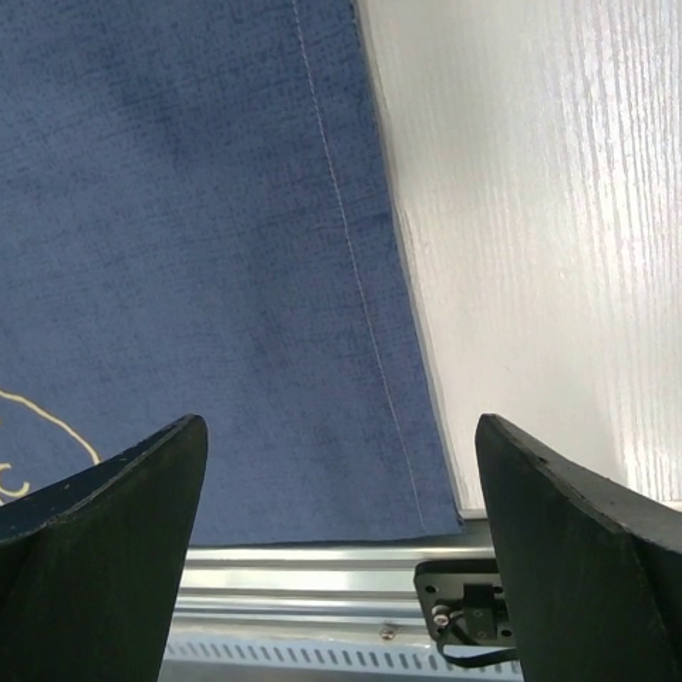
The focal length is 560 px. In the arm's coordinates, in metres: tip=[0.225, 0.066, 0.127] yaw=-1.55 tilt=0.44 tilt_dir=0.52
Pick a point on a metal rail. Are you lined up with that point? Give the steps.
Metal rail: at (311, 581)
Spot straight below the gripper: (398, 273)
Offset right in the picture ≈ -0.048 m
Offset up in the picture ≈ -0.231 m
Picture right, in the arm's axes = (cos(yaw), sin(yaw)) = (cos(-1.55), sin(-1.55)) = (0.021, -1.000)
Picture up, in the arm's axes = (-sin(yaw), cos(yaw)) = (1.000, 0.021)
Move = offset right · picture right + offset up · picture up = -0.048 · (0.021, -1.000) + (-0.231) · (1.000, 0.021) = (-0.232, 0.043) m
Target = tip + move = (0.225, 0.066) + (-0.232, 0.043) = (-0.007, 0.109) m
Length of the move = √((-0.232)² + 0.043²) = 0.236 m
Lined up (within 0.02 m)? 0.236 ≥ 0.02, so no
